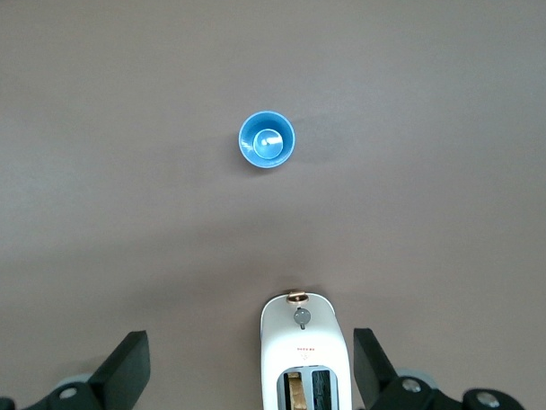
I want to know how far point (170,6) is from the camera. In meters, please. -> Roughly 0.594 meters
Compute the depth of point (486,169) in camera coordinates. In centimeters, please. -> Roughly 61.6 centimeters
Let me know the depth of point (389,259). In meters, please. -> Roughly 0.638 meters
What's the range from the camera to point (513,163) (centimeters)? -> Roughly 61.3 centimeters
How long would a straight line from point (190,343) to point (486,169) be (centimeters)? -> Roughly 63.4 centimeters
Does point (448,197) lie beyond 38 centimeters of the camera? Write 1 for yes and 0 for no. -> 1
